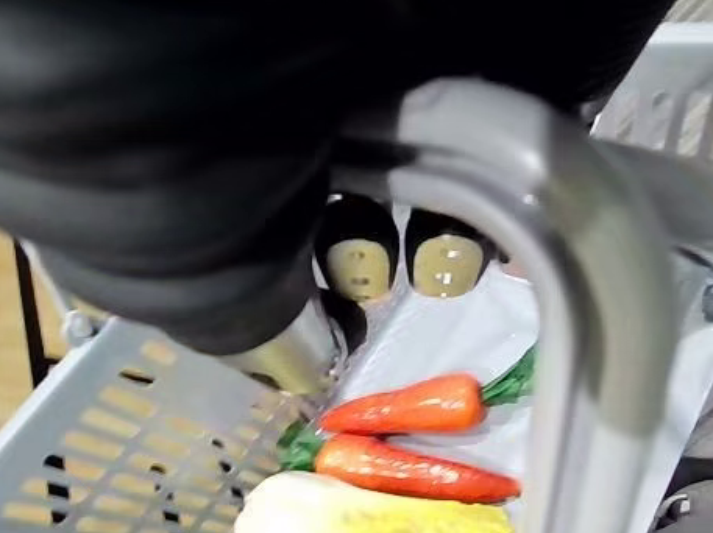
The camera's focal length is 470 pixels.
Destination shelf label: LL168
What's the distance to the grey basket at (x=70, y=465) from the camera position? ~244 millimetres.
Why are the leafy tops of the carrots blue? They're green, not blue.
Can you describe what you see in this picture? A black gripper with tan pads is over a pale grey plastic basket holding two orange carrots and a pale white-and-yellow item, with a thick grey handle in front.
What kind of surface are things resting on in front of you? They are resting on a smooth, whitish surface.
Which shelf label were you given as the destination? LL168
